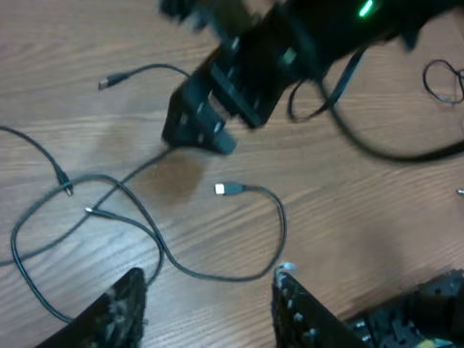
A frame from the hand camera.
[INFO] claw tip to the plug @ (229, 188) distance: 369 millimeters
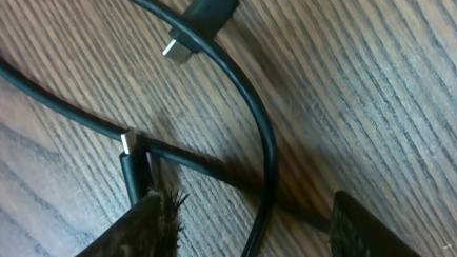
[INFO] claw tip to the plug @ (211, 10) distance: 64 millimeters
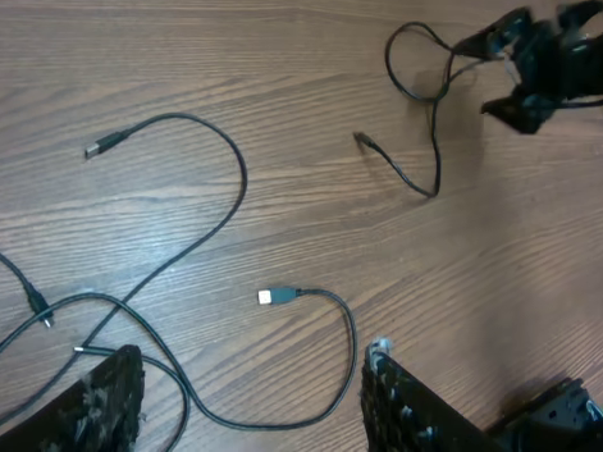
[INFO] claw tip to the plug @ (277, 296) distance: 342 millimeters
